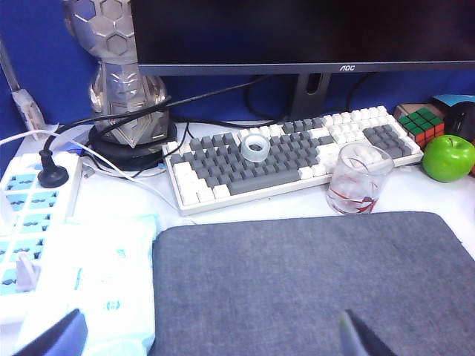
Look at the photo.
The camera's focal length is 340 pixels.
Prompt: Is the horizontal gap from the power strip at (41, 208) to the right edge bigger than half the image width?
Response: yes

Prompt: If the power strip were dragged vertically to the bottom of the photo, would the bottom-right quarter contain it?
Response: no

